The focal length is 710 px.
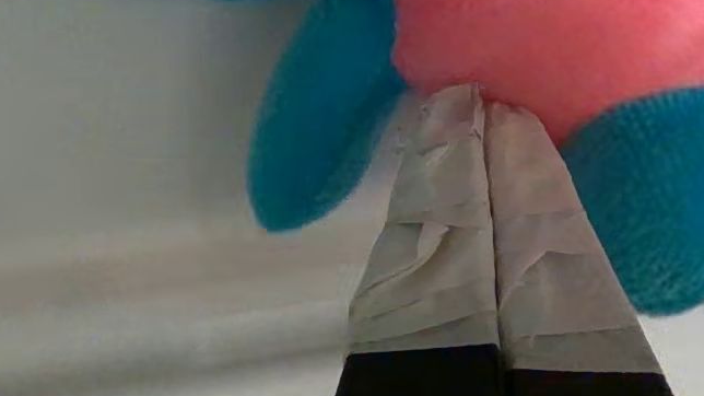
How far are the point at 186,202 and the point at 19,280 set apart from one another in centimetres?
3.9

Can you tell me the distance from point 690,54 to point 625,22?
0.013m

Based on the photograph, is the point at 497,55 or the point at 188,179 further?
the point at 188,179

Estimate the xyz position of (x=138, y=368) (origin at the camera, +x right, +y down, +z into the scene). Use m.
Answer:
(-0.047, 0.037, 0.164)

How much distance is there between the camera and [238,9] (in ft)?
0.529

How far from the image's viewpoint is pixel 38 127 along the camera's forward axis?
0.159 meters

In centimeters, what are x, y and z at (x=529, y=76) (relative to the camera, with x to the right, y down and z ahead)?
(3.1, -2.1, 12.2)

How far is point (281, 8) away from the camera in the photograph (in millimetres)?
162

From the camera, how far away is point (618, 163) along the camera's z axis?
118 mm

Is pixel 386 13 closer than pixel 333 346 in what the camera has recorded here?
Yes

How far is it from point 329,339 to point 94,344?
0.051 m

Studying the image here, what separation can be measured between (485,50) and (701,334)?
10.9 cm

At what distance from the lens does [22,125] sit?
158mm

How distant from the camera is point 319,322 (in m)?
0.169

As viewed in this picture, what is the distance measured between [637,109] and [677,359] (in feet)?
0.303

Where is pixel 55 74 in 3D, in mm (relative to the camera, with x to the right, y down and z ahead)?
(-64, -27, 158)

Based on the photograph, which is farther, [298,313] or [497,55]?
[298,313]

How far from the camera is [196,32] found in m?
0.160

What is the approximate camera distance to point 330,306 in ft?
0.556

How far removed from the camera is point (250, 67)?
16.4 cm

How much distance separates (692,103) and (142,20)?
0.376 feet
